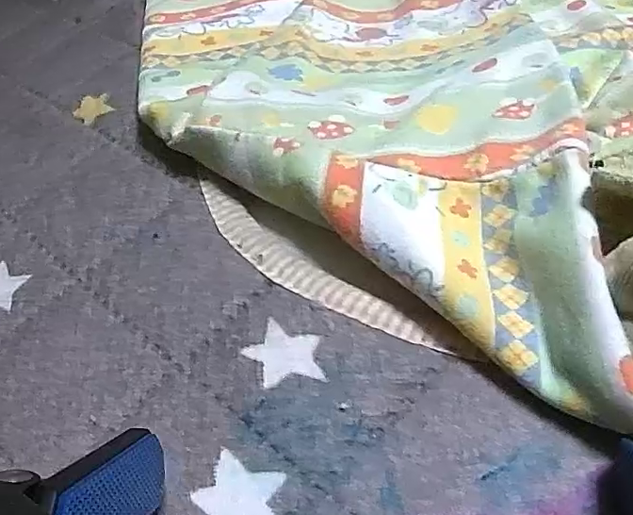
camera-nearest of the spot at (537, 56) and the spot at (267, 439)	The spot at (267, 439).
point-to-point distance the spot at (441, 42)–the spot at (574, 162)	11 cm.
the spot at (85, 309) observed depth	21 cm.
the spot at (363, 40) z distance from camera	29 cm.
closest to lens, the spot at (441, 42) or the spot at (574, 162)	The spot at (574, 162).
